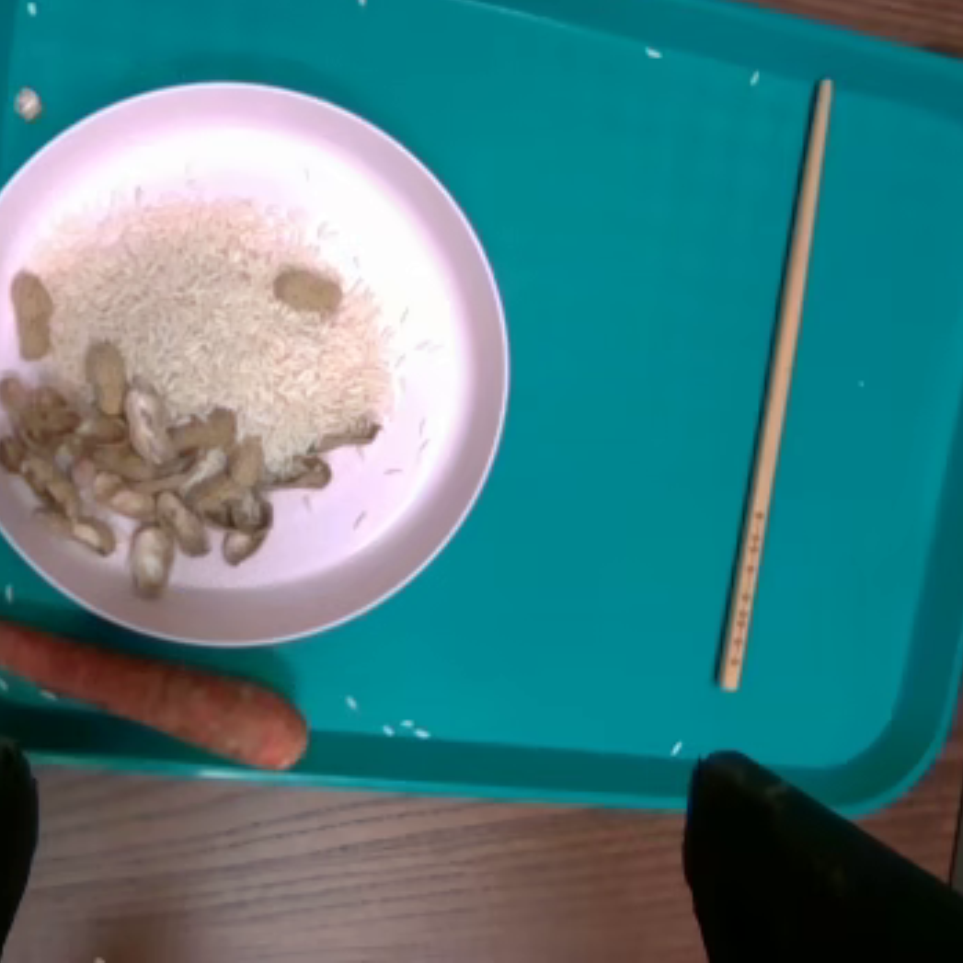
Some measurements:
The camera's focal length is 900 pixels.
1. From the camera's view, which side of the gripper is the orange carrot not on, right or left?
right
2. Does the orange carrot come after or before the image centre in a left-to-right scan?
before
